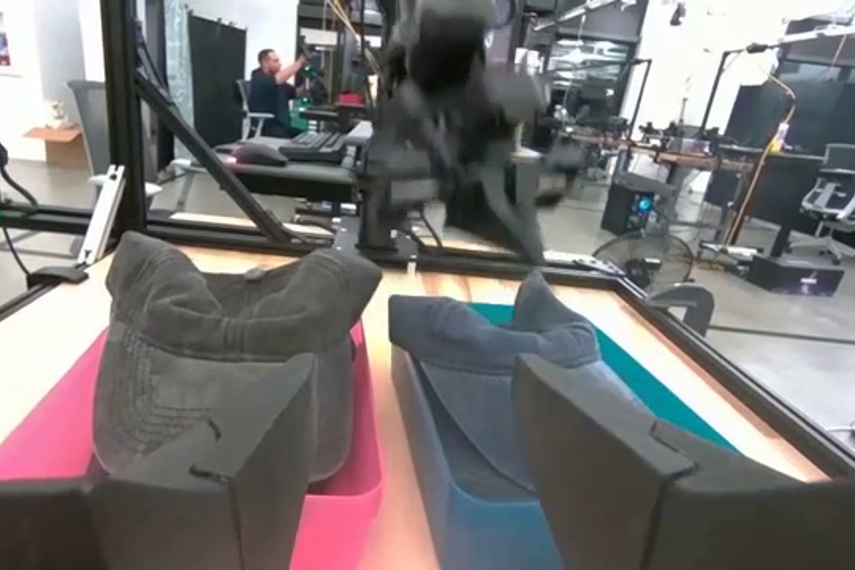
(1) how far in front of the tool tip is the blue bin located at (486, 516), along the approach
Roughly is fine. Write numbers in words.
Solution: eleven centimetres
(2) what correction lines the end effector up with the blue bin located at (486, 516)? horizontal and vertical
Roughly is fine. Write numbers in words.
Solution: five centimetres to the right, fifteen centimetres down
